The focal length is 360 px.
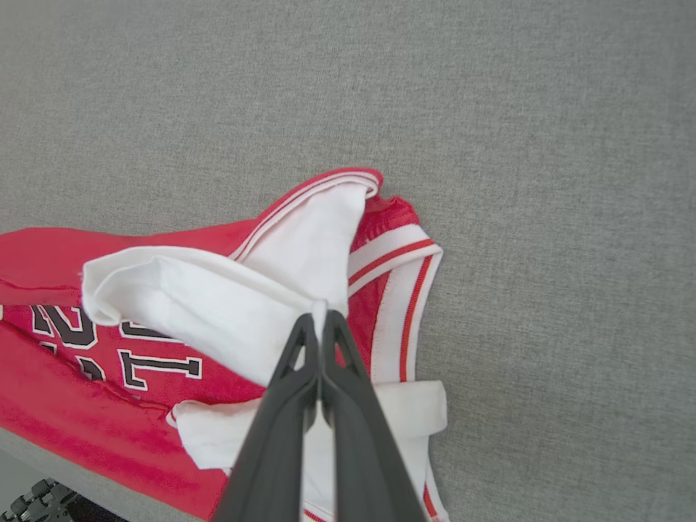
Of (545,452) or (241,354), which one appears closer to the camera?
(241,354)

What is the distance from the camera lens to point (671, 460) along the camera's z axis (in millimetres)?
154

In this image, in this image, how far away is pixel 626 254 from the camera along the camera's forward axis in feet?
0.555

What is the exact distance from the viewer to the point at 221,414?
17.5 centimetres

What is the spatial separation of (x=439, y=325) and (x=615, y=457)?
8.9 cm

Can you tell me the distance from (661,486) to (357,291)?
15.0 centimetres

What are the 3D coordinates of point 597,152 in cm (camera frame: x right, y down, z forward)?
(11.8, -5.2, 17.9)

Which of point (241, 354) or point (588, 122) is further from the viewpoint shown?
point (588, 122)

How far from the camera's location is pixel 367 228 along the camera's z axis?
7.11 inches

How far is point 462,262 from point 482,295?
0.018 metres

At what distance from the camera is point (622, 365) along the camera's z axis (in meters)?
0.163

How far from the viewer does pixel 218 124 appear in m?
0.228

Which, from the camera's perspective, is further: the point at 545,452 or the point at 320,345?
the point at 545,452

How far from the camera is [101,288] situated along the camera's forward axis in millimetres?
128

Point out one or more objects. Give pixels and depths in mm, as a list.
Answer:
- white cloth (257, 304): 117 mm
- jersey (90, 392): 215 mm

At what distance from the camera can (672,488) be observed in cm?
15.3

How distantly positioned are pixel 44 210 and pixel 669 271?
384 millimetres

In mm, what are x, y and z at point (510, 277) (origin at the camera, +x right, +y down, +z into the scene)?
(76, 8, 176)
